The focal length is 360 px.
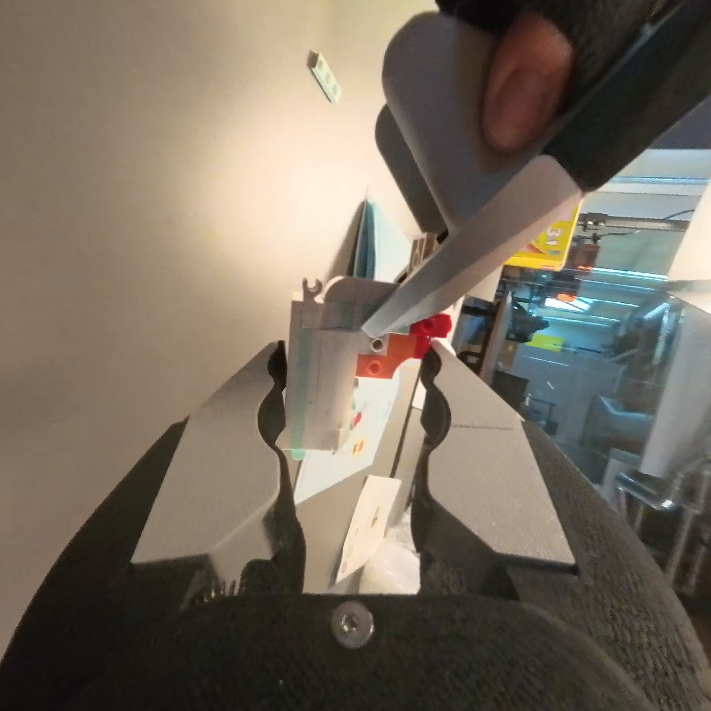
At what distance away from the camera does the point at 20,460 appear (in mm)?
113

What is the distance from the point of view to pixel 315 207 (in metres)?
0.222

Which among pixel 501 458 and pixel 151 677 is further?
pixel 501 458

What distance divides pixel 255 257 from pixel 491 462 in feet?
0.500

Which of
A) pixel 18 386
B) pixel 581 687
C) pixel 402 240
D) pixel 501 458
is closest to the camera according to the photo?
pixel 581 687

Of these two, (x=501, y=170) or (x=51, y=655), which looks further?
(x=501, y=170)

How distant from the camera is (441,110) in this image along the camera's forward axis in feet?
0.309

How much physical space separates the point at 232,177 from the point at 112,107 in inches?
1.99

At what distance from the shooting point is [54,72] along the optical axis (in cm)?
10.4

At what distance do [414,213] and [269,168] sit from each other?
88 mm

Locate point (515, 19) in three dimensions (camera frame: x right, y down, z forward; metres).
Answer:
(0.036, -0.074, 0.085)

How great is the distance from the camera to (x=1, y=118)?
96mm

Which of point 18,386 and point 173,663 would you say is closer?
point 173,663

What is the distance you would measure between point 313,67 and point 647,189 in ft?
18.853

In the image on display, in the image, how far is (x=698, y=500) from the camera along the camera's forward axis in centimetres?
363.8

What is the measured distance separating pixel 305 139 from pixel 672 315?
6.528m

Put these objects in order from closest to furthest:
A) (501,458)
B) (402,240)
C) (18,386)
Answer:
(501,458) → (18,386) → (402,240)

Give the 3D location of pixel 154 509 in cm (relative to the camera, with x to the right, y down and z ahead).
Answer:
(-3.9, 3.0, 6.9)

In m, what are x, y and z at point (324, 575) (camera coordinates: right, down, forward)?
(-0.033, 0.239, 0.376)

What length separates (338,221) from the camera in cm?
24.7

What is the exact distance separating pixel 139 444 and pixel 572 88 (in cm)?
18.2

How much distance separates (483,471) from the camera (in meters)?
0.077

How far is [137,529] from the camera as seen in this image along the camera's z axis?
65 millimetres
